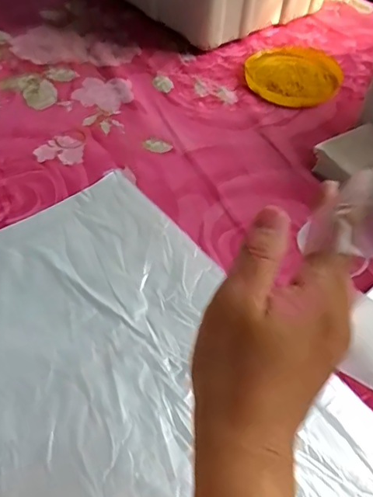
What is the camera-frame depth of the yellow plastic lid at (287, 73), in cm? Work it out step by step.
Edges: (244, 76), (343, 76)
Physical size across the line of sight ≈ 14.4 cm
Size in pixels = 343 - 244 = 99 px
Focal length ≈ 490 px
Depth = focal length × physical size / size in pixels = 490 × 14.4 / 99 = 71.3 cm
